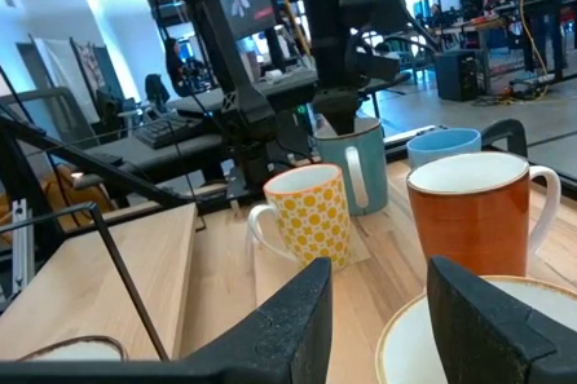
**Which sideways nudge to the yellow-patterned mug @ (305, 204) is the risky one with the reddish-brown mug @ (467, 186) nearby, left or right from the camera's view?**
right

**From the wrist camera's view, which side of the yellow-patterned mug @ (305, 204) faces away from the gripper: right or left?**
left

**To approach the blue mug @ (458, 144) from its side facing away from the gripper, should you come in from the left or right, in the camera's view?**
right

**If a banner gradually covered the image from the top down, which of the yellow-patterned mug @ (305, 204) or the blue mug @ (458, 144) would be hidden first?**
the blue mug

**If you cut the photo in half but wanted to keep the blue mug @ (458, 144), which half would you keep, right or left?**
right

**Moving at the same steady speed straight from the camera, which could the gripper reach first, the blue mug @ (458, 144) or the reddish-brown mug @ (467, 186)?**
the reddish-brown mug

